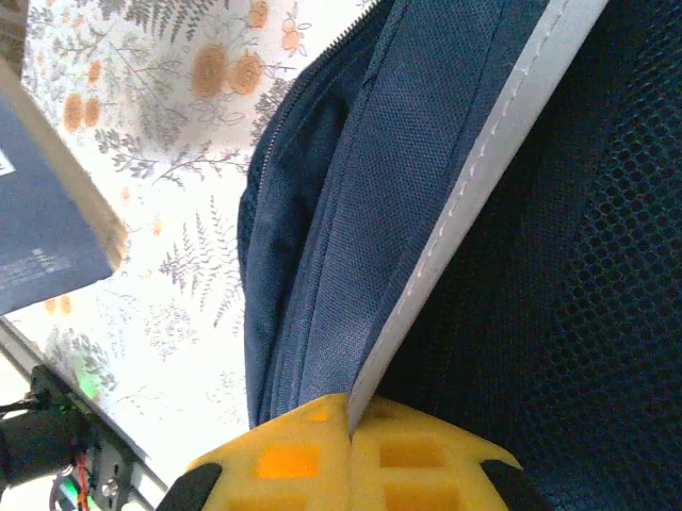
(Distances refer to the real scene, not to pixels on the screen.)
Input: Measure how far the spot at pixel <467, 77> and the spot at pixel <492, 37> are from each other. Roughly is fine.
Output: About 1 centimetre.
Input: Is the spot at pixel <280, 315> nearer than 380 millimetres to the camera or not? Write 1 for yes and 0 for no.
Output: 1
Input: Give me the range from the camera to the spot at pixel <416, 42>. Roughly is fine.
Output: Somewhere near 10 centimetres.
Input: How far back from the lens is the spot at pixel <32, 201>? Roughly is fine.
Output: Roughly 15 centimetres from the viewpoint.
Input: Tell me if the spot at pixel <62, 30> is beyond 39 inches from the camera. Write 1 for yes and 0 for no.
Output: 0
